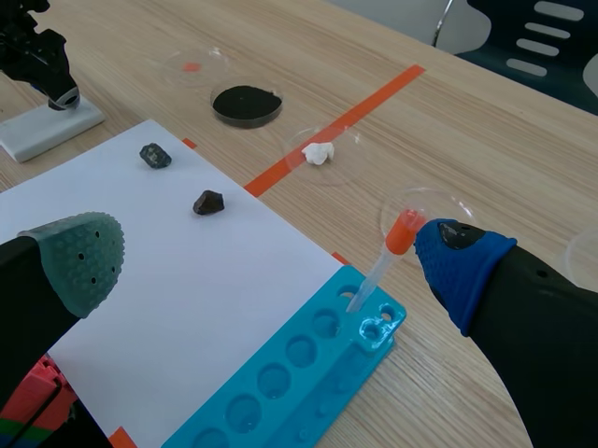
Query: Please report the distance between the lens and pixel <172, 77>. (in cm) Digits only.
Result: 47.5
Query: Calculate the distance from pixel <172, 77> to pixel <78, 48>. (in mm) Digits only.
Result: 164
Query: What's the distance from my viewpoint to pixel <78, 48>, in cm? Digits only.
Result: 51.2
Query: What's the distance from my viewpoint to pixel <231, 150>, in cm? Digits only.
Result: 39.7
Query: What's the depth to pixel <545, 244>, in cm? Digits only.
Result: 33.6
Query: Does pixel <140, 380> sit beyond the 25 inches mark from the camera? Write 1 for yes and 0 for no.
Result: 0
